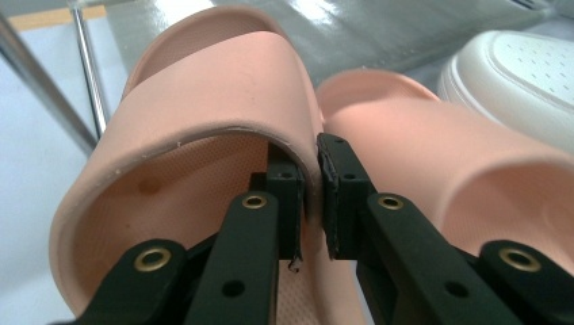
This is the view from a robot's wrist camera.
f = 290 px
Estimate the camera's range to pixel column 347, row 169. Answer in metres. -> Maybe 0.085 m.
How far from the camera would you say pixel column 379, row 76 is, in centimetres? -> The camera is 20.5 cm from pixel column 379, row 76.
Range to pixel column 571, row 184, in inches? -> Roughly 4.9 in.
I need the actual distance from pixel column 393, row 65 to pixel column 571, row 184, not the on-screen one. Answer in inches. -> The distance is about 6.9 in.
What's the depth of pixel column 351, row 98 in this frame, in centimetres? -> 20.4 cm, roughly.
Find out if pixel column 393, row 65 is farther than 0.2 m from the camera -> Yes.
